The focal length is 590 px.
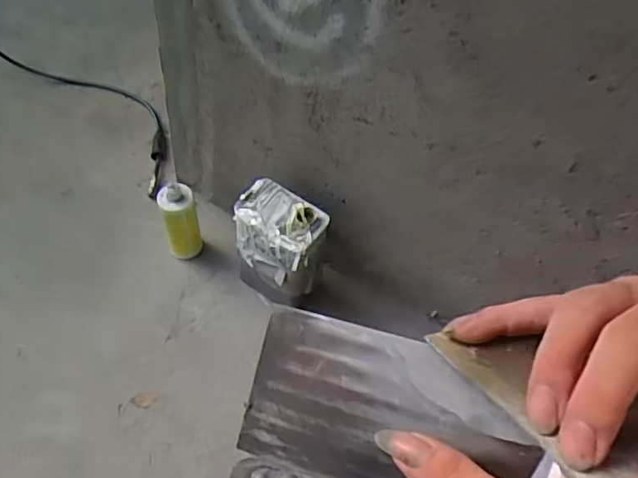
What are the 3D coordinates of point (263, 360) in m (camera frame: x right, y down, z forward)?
(-0.028, 0.063, 0.304)

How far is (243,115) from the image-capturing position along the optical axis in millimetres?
1212

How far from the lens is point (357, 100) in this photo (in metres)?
1.051

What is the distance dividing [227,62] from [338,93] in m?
0.231

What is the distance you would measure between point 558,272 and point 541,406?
37.16 inches

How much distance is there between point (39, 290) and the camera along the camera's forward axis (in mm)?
1325

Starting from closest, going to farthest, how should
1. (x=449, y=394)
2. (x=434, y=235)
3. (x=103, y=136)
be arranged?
1. (x=449, y=394)
2. (x=434, y=235)
3. (x=103, y=136)

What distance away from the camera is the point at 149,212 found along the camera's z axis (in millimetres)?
1482

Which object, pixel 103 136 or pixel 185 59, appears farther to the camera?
pixel 103 136

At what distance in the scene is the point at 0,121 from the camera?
1.519 meters

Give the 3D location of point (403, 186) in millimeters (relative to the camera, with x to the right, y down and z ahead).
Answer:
(166, -104, 1187)

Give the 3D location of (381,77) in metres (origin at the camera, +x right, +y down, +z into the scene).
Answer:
(0.102, -0.269, 0.995)

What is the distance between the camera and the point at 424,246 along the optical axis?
126.3 centimetres

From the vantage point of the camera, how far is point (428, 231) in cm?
123.3

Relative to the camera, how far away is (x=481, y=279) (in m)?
1.215

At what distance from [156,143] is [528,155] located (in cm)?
95.2

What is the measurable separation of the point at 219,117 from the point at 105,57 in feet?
2.083

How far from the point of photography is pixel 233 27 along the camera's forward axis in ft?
3.421

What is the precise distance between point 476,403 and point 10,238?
135.4 centimetres

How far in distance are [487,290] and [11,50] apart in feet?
4.612

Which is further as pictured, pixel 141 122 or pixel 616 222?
pixel 141 122

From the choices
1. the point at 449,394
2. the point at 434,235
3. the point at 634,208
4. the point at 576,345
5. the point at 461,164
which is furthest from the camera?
the point at 434,235

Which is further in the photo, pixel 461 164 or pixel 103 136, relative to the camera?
pixel 103 136
